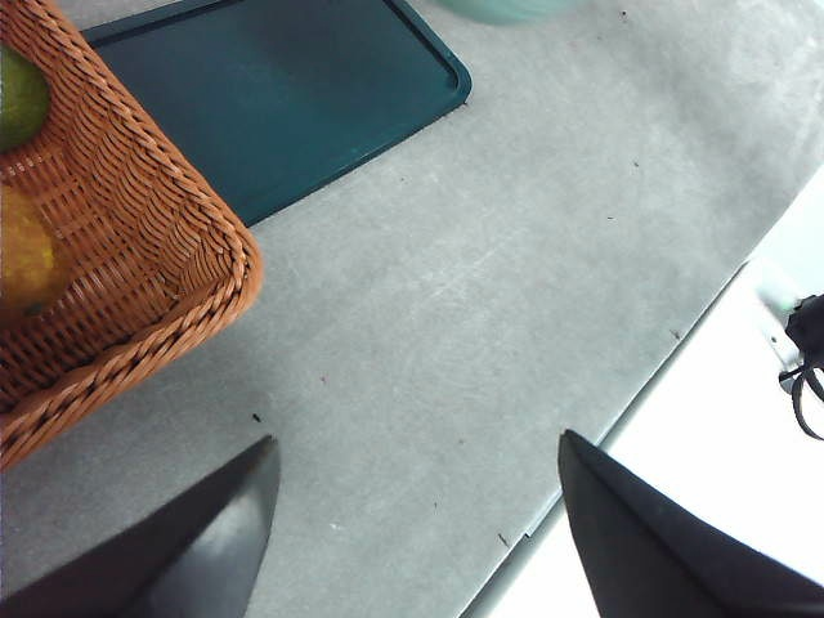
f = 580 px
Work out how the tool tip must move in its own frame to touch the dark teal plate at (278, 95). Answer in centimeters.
Move 9.9cm left, 6.8cm up and 32.5cm forward.
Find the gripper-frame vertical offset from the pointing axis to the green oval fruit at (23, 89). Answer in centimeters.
Go 7.2cm up.
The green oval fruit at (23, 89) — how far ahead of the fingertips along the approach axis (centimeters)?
About 20.4cm, forward only.
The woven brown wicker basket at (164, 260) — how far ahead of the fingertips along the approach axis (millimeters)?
The woven brown wicker basket at (164, 260): 203mm.
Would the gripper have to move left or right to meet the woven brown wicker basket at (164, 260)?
Confirmed: left.
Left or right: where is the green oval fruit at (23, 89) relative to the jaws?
Left.
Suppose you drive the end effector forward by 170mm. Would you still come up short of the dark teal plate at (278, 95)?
Yep
